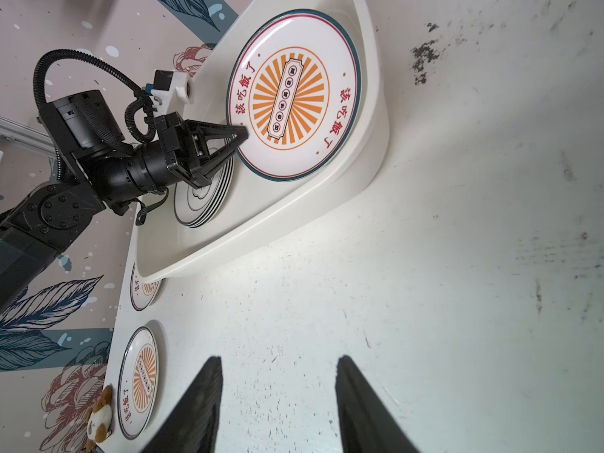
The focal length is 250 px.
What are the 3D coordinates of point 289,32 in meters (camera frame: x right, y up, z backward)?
(-0.016, 0.211, -0.292)

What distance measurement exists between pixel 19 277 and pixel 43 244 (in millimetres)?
38

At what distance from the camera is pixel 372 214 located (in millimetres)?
270

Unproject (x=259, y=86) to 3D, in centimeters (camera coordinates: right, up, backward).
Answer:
(-5.6, 16.9, -32.0)

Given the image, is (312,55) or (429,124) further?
(312,55)

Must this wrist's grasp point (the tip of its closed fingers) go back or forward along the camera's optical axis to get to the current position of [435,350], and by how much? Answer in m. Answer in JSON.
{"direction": "forward", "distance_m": 0.118}

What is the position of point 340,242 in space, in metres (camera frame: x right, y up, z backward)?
(0.041, -0.017, -0.285)

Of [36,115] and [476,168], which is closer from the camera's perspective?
[476,168]

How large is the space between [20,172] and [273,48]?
78.2cm

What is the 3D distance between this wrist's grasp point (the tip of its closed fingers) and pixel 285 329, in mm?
220

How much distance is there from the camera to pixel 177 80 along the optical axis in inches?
12.71

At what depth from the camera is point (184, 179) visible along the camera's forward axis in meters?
0.309

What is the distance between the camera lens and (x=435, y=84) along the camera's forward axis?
0.260 metres

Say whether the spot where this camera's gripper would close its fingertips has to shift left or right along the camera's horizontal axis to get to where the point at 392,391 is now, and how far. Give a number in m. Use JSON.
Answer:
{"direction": "right", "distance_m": 0.085}

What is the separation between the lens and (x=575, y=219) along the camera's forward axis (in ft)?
0.604

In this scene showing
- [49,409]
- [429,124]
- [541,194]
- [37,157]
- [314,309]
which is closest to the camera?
[541,194]

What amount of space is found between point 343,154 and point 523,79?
15.7 centimetres

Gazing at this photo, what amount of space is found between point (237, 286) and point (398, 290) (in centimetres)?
23.0

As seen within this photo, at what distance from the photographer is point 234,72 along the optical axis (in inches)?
12.75

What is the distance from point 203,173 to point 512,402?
34.5 cm

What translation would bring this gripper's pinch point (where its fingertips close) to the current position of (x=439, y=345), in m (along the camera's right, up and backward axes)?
(0.116, -0.038, -0.117)

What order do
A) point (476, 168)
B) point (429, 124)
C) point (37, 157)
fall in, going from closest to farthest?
point (476, 168) < point (429, 124) < point (37, 157)

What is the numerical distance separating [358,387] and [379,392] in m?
0.182

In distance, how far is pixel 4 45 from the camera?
17.18 inches

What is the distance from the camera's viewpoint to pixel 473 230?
216 millimetres

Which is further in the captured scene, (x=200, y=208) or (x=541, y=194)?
(x=200, y=208)

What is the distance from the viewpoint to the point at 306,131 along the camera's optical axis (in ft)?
1.004
